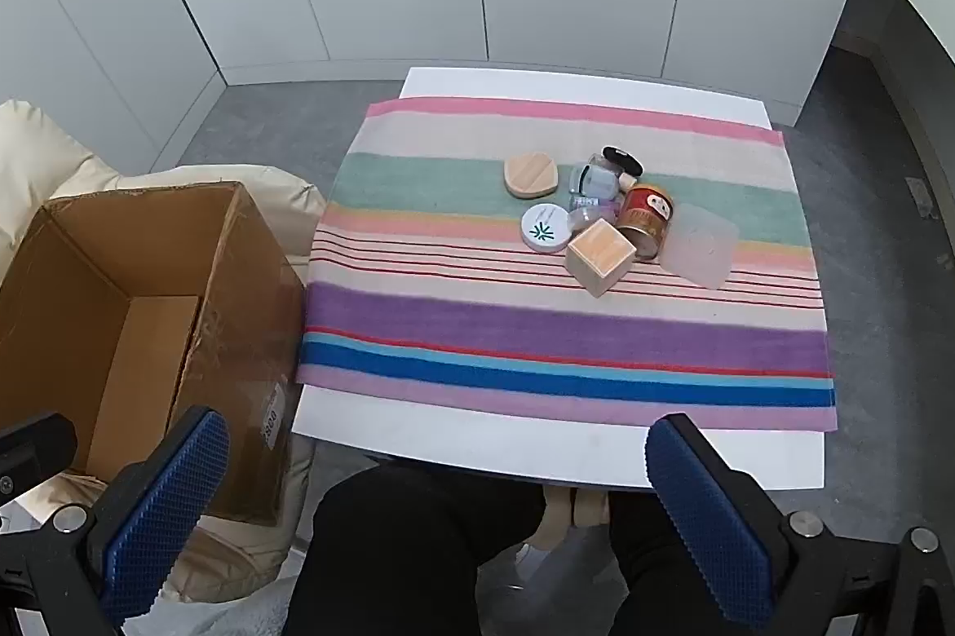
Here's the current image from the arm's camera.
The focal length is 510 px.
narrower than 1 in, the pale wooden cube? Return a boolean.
False
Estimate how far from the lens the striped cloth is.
Approx. 19.3 in.
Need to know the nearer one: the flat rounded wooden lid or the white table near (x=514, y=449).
The white table.
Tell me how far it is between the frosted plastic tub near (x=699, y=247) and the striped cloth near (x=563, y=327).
Approx. 7.4 in.
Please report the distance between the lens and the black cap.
Approx. 21.3 in.
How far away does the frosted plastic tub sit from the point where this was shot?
Approx. 20.1 in.
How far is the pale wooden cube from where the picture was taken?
Approx. 18.6 in.
